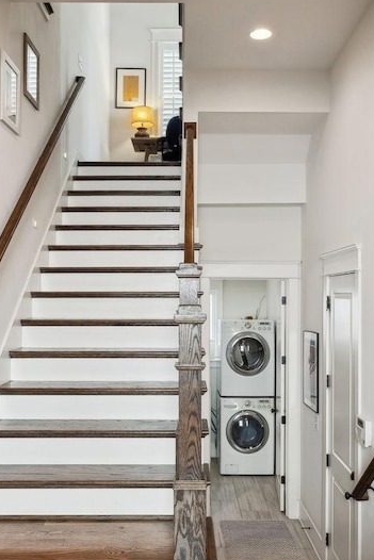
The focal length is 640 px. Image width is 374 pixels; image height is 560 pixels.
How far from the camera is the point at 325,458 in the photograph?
15.9 ft

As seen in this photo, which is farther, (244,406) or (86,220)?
(244,406)

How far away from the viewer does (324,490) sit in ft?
16.0

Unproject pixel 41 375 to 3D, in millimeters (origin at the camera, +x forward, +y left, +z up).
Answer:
(3754, 856, -560)

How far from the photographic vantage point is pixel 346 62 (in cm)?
425

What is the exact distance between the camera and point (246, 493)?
6.97 m

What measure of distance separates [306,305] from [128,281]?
1.98 meters

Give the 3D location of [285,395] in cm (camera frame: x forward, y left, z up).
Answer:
(623, -95, -113)

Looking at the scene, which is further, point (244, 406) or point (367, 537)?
point (244, 406)

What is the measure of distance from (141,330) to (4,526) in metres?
1.49

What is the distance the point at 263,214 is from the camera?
5.99m

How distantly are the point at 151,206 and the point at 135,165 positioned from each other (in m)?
1.02

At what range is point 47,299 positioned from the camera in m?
4.29

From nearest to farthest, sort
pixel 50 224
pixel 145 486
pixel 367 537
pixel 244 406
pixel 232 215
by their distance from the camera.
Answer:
pixel 145 486
pixel 367 537
pixel 50 224
pixel 232 215
pixel 244 406

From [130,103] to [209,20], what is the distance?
4.99 metres

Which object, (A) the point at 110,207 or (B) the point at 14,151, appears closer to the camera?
(B) the point at 14,151

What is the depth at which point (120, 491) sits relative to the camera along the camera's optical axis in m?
2.85

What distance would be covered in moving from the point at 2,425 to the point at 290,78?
3197 mm

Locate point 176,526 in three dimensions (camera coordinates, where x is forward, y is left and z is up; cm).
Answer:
(225, 4, -87)

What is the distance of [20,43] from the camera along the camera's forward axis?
13.6 feet

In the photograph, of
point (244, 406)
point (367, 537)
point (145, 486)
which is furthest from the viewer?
point (244, 406)

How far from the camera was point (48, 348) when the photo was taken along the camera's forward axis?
3995mm

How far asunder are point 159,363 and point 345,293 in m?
1.41
